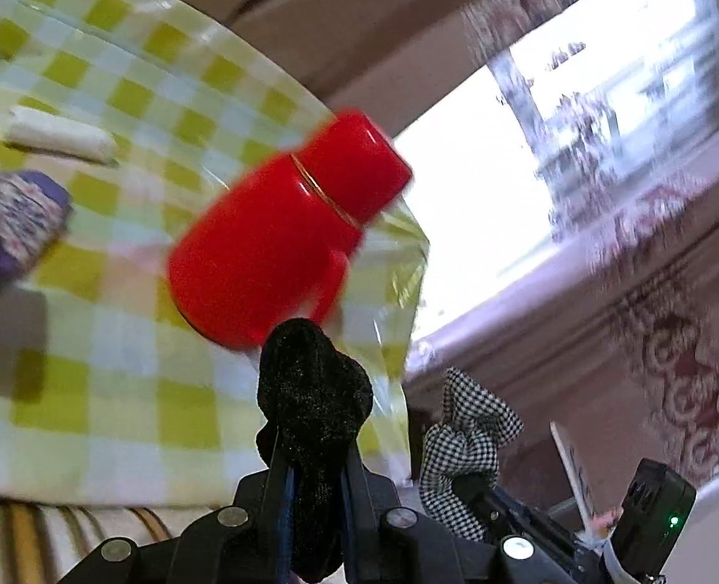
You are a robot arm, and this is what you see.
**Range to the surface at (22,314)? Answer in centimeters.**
~18.9 centimeters

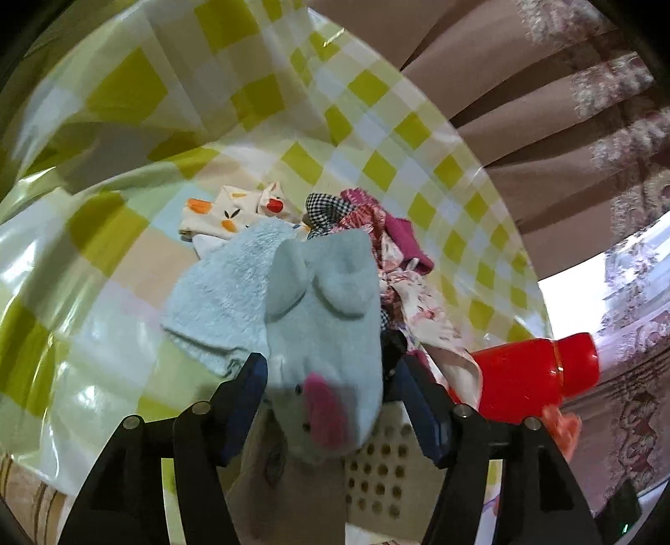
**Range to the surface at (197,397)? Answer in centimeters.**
~13.7 centimeters

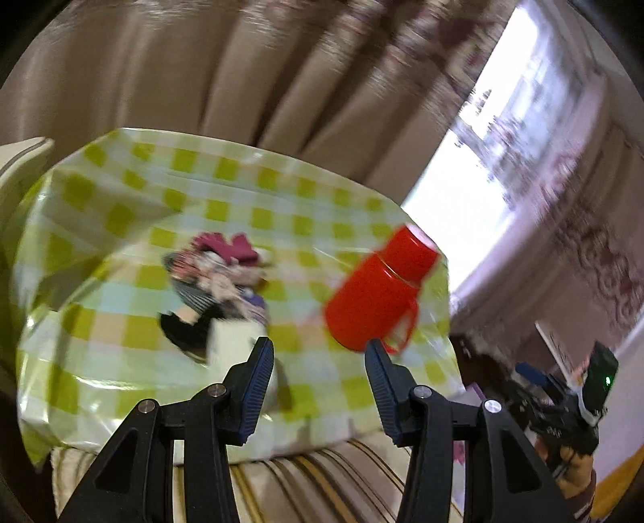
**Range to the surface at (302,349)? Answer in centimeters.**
~39.1 centimeters

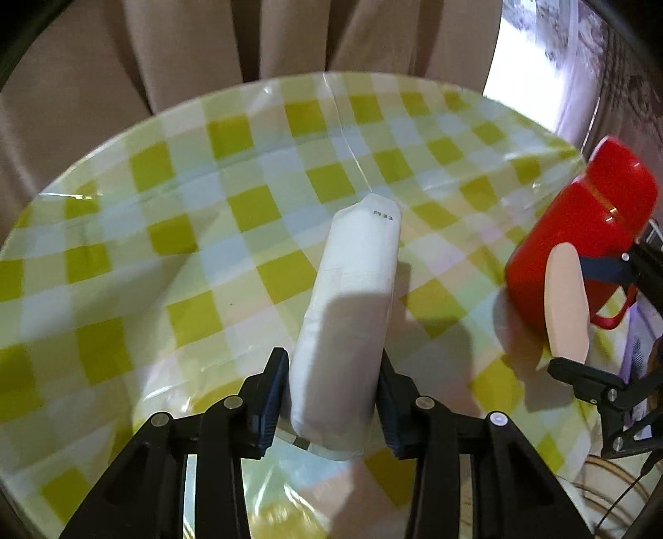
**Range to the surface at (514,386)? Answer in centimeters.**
~18.5 centimeters

